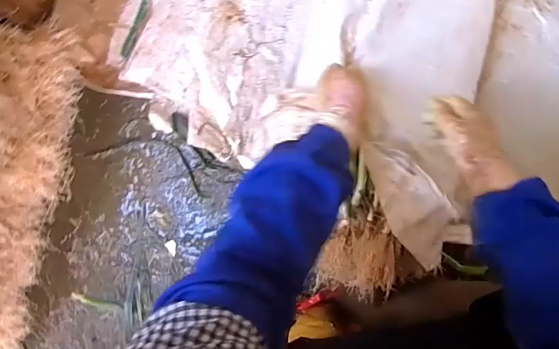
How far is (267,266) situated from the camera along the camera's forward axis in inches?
14.97

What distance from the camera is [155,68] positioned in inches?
34.17

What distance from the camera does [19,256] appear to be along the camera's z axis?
3.003ft

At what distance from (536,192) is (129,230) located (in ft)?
2.616

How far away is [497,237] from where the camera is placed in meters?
0.392

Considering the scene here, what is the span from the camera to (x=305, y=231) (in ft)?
1.409

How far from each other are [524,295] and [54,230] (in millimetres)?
1001

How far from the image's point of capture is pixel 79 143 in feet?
3.106

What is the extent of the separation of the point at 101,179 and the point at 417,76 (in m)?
0.710

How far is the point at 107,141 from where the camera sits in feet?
3.031

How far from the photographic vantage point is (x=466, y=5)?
0.617 meters

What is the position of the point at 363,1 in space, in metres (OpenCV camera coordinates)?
(0.117, -0.245, 0.577)

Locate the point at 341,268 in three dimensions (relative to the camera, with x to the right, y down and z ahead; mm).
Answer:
(91, 140, 637)

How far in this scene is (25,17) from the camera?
2.881ft

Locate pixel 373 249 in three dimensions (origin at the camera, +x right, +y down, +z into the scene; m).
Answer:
(0.131, 0.106, 0.598)
